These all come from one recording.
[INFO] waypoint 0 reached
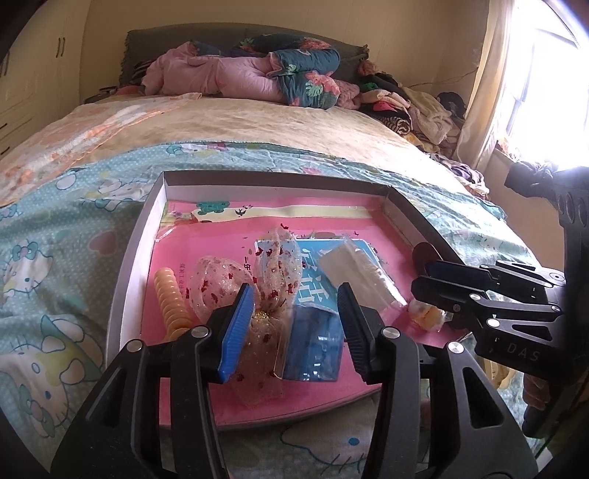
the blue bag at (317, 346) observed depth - 111 mm
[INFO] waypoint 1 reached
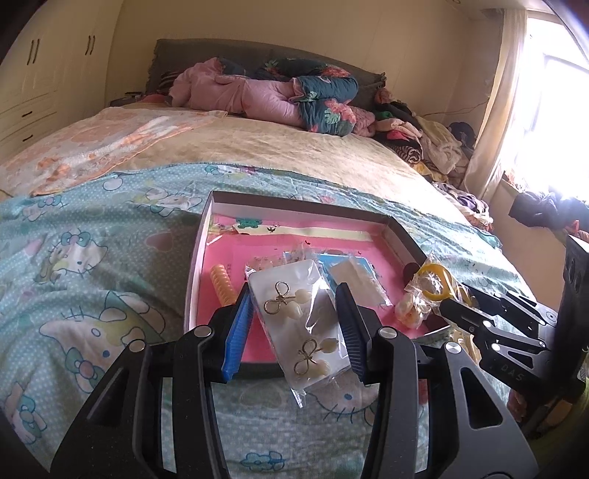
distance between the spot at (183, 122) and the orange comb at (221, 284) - 859 mm
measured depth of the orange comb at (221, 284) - 198 mm
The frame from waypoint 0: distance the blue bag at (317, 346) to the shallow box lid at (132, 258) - 132 mm
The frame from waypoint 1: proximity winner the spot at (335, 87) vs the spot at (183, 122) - the spot at (183, 122)
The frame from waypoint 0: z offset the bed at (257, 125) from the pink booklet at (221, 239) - 328 mm
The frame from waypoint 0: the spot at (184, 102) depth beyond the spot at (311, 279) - 569 mm
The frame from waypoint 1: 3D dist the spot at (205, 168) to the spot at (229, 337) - 399 mm
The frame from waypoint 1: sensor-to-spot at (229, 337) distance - 75 mm
